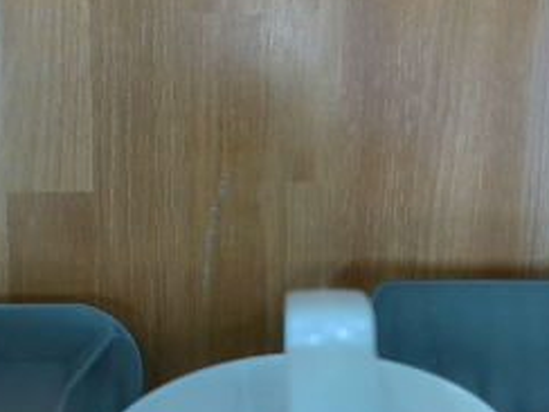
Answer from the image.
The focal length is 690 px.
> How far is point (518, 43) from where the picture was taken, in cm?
~23.4 centimetres
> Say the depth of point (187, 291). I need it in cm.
~23.3 centimetres
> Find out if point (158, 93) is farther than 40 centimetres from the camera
No
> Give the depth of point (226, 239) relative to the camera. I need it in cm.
~23.2 centimetres
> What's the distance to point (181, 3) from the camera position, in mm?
~218 millimetres
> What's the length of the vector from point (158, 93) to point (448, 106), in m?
~0.097 metres
